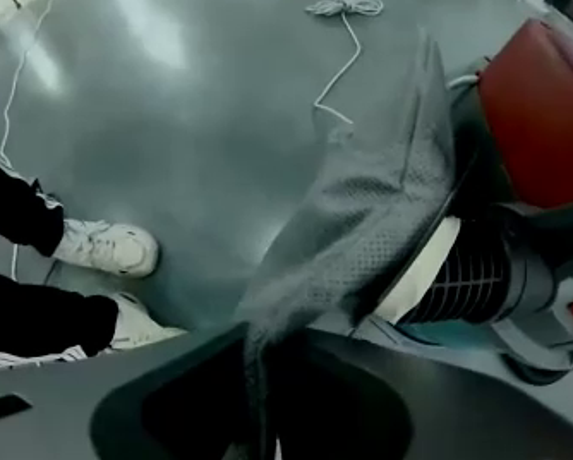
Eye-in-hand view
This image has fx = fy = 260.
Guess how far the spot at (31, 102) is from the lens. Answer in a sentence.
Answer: The spot at (31, 102) is at a depth of 651 mm.
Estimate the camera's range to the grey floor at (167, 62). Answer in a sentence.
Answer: The z-distance from the camera to the grey floor at (167, 62) is 666 mm.
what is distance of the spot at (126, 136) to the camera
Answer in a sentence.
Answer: The spot at (126, 136) has a depth from the camera of 621 mm.
